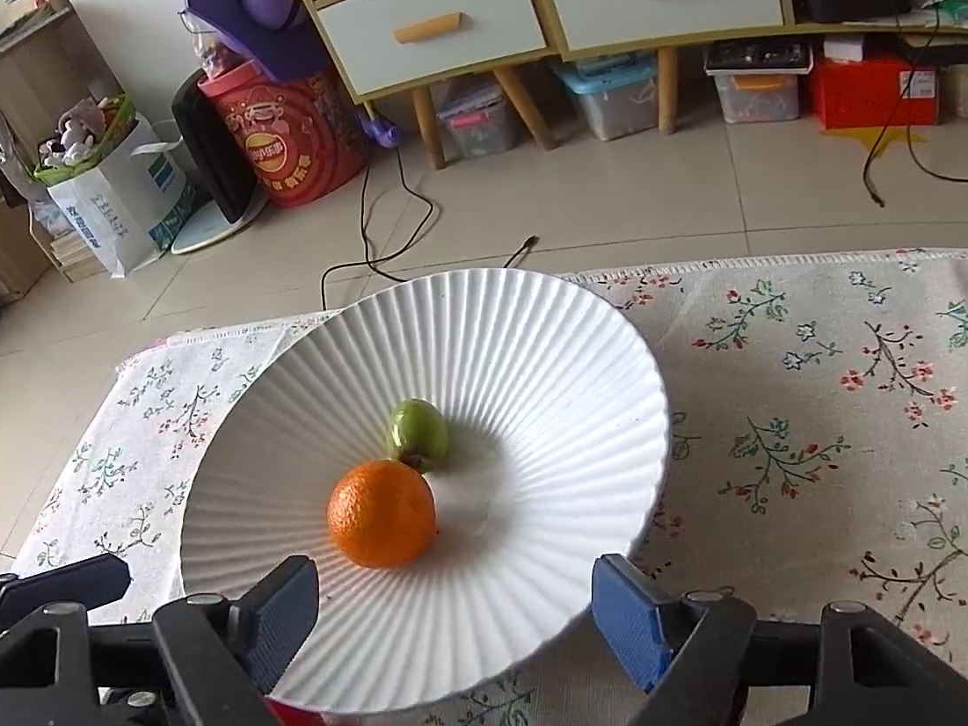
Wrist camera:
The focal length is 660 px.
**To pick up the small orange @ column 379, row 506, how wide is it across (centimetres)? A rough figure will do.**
4 cm

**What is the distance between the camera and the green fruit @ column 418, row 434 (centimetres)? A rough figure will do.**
27 cm

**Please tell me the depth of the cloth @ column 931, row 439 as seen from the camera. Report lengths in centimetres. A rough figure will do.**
21 cm

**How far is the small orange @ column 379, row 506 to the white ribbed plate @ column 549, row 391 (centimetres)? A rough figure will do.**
8 cm

